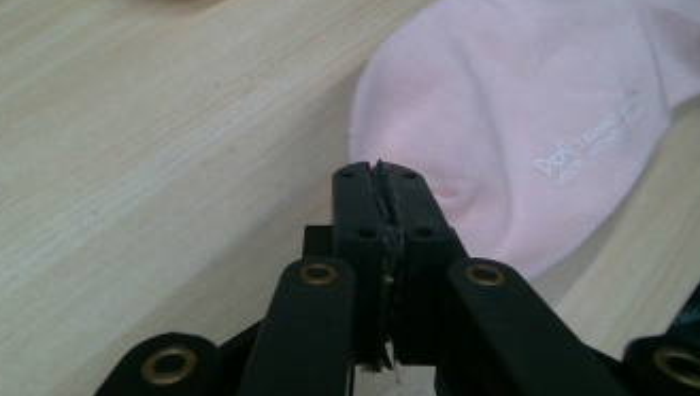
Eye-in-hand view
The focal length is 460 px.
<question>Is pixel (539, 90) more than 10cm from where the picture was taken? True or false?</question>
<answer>True.</answer>
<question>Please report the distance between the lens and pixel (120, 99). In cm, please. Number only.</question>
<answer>14.6</answer>
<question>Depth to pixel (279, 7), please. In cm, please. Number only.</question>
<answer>16.8</answer>
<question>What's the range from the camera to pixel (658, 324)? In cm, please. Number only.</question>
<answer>14.8</answer>
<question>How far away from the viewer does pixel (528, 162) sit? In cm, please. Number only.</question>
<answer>13.2</answer>
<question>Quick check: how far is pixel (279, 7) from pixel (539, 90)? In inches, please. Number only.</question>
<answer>3.8</answer>
